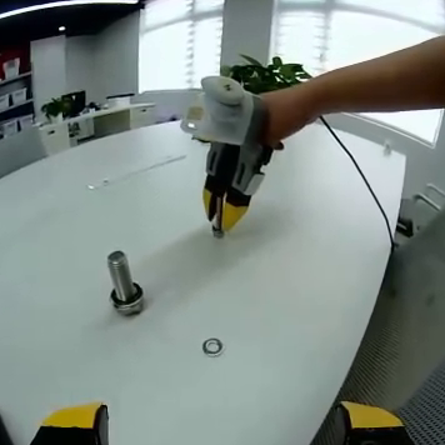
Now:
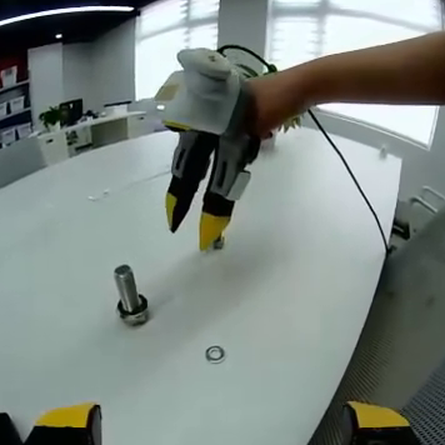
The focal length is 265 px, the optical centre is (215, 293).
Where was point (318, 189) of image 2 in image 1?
[322, 181]
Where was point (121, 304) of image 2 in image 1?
[115, 293]
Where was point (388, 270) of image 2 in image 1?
[392, 265]
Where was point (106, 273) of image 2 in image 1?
[102, 261]
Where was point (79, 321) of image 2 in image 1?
[73, 311]
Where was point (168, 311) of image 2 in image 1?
[164, 301]
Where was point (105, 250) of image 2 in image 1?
[103, 239]
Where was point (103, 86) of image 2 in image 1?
[105, 79]
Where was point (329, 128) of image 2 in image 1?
[334, 124]
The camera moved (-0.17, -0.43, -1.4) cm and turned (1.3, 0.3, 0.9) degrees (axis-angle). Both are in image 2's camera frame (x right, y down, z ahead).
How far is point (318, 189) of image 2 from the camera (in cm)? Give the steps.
In image 1: (322, 181)
Lens distortion: too large to triangulate
Depth: about 61.6 cm
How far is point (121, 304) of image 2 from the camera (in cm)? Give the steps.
In image 1: (115, 293)
Lens distortion: too large to triangulate
Depth: about 27.5 cm
